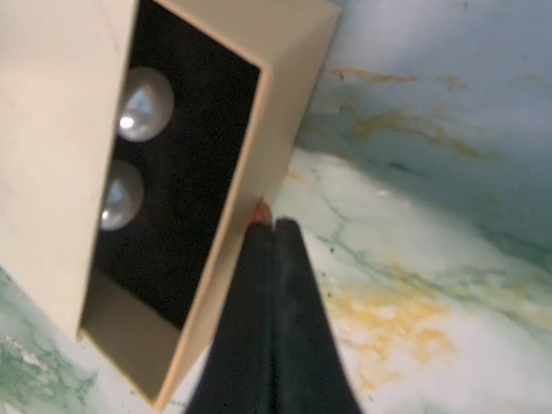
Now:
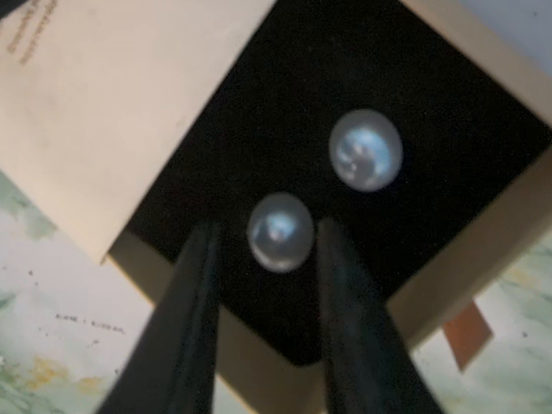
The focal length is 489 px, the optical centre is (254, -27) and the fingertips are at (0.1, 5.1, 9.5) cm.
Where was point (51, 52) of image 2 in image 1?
out of view
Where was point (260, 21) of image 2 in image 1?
[120, 87]
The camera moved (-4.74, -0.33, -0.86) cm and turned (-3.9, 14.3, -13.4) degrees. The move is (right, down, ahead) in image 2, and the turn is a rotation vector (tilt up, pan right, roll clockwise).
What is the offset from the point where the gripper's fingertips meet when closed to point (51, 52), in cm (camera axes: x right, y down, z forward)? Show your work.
Same point in image 1: out of view, so can't triangulate
Depth ≈ 10.6 cm
Right of the camera = (x - centre x) × depth / focal length = (51 - 254) × 10.6 / 489 = -4.4 cm
Down from the camera = (y - centre y) × depth / focal length = (52 - (-27)) × 10.6 / 489 = 1.7 cm
From the fingertips = (right, down, depth) - fingertips = (-4.4, 1.7, 10.6) - (0.1, 5.1, 9.5) = (-4.5, -3.4, 1.1) cm
If I closed now, would that point be between the fingertips? no
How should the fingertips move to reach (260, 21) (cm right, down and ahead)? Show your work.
Same point in image 1: (120, 87)
Lens distortion: small
Corrected for the turn = (120, 87) rotated by (3.9, -14.3, 13.4) degrees = (-43, 11)
Shift in x = -43 - 260 = -303 px
Pixels from centre = -43 - 254 = -297 px
Depth = (focal length × move right - pixels from centre × move ahead) / shift = (489 × (-4.74) - (-297) × (-0.86)) / (-303) = (-2317.86 - 255.42) / (-303) = -2573.28 / (-303) = 8.5 cm
Right of the camera = (x - centre x) × depth / focal length = (260 - 254) × 8.5 / 489 = 0.1 cm
Down from the camera = (y - centre y) × depth / focal length = (21 - (-27)) × 8.5 / 489 = 0.8 cm
From the fingertips = (right, down, depth) - fingertips = (0.1, 0.8, 8.5) - (0.1, 5.1, 9.5) = (0.0, -4.3, -1.0) cm
If I closed now, would that point be between the fingertips? no
